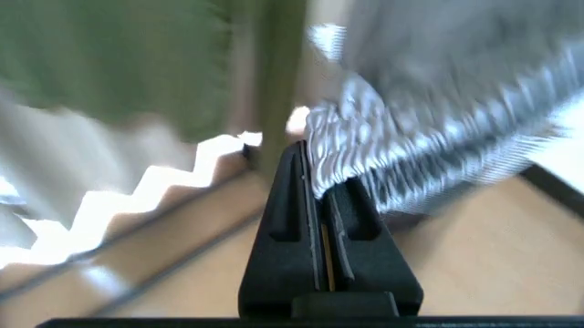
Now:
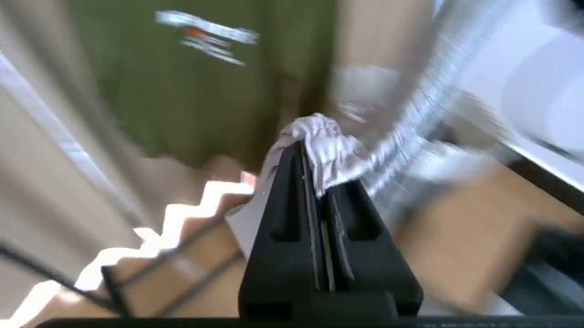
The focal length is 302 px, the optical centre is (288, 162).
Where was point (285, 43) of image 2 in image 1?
out of view
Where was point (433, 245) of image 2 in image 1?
[434, 264]
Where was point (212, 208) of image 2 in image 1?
[151, 201]
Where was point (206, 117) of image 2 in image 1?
[106, 35]
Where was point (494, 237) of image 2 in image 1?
[509, 257]
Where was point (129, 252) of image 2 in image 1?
[21, 255]
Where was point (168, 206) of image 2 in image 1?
[87, 194]
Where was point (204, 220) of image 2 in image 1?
[139, 217]
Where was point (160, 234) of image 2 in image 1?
[68, 230]
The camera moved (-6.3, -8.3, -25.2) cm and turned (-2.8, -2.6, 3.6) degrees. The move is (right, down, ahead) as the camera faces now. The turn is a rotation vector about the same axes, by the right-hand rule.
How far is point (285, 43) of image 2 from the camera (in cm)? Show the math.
Match in image 1: out of view, so can't triangulate
Estimated depth ≈ 49.4 cm
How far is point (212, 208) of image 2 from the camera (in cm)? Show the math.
Match in image 1: (151, 201)
Lens distortion: small
With the camera's turn undone = (151, 201) rotated by (2.8, 2.6, -3.6) degrees = (170, 193)
Disparity in x = 170 − 212 = -42 px
Pixels from centre = 170 − 288 = -118 px
Depth = (focal length × move right − pixels from centre × move ahead) / disparity = (302 × (-6.3) − (-118) × (-25.2)) / (-42) = (-1902.6 − 2973.6) / (-42) = -4876.2 / (-42) = 116.1 cm
